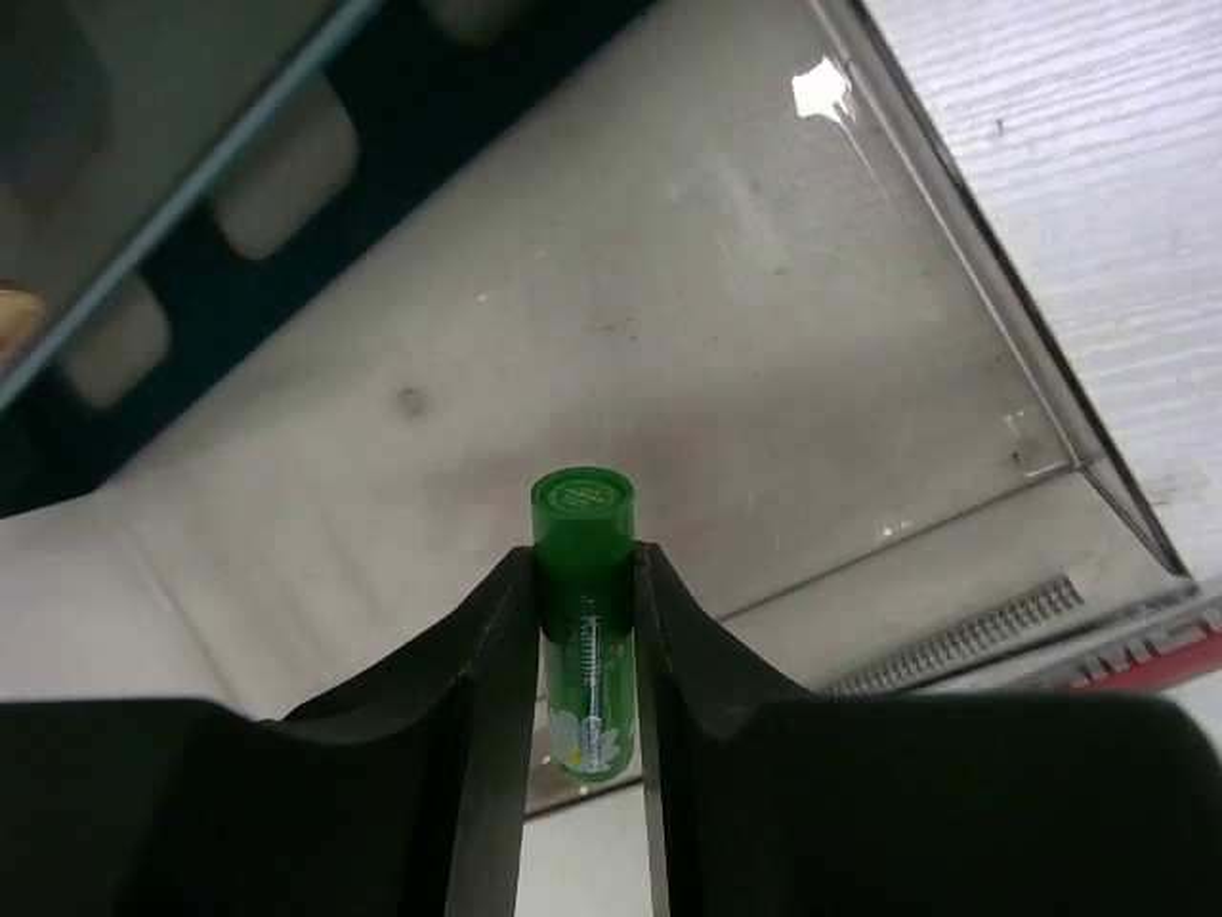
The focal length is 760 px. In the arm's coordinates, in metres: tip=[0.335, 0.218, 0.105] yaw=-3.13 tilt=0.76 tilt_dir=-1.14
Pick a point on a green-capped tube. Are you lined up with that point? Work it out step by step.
Green-capped tube: at (585, 631)
Spot straight below the gripper: (588, 561)
Offset right in the image ≈ 0.003 m
Offset up in the image ≈ -0.011 m
Image right, in the arm's axes = (cos(yaw), sin(yaw)) = (cos(-3.13), sin(-3.13)) = (-1.000, -0.012)
Image up, in the arm's axes = (-sin(yaw), cos(yaw)) = (0.012, -1.000)
Move = offset right × image right + offset up × image up = 0.003 × (-1.000, -0.012) + (-0.011) × (0.012, -1.000) = (-0.003, 0.011) m
New position = tip + move = (0.335, 0.218) + (-0.003, 0.011) = (0.332, 0.229) m
Distance to move = √((-0.003)² + 0.011²) = 0.011 m
Lined up (within 0.02 m)? 0.011 < 0.02, so yes
